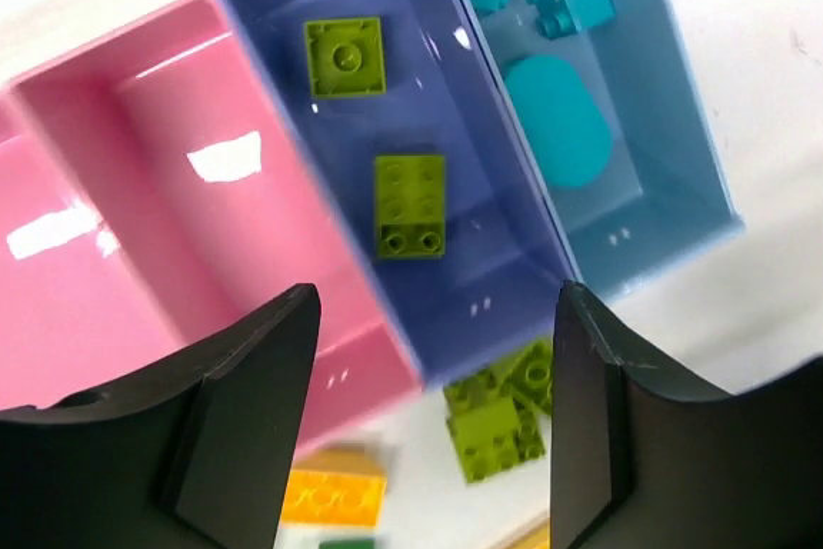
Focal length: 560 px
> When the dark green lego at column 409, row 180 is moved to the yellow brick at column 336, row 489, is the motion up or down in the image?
Down.
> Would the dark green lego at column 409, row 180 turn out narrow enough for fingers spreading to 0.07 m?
Yes.
